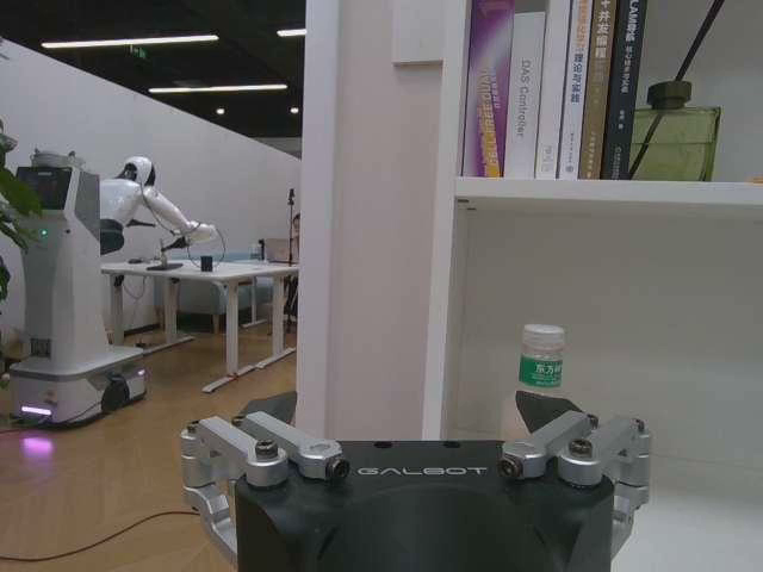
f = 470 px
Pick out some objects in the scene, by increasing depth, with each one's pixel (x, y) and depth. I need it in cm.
book: [627, 48]; 44.1 cm
book: [596, 63]; 44.9 cm
white plastic bottle: [540, 367]; 45.7 cm
book: [570, 145]; 46.2 cm
book: [547, 123]; 46.6 cm
book: [527, 47]; 46.7 cm
book: [491, 20]; 47.3 cm
green glass bottle: [682, 147]; 49.1 cm
white table: [698, 516]; 50.7 cm
white table: [229, 274]; 314.5 cm
blue sofa: [194, 297]; 453.2 cm

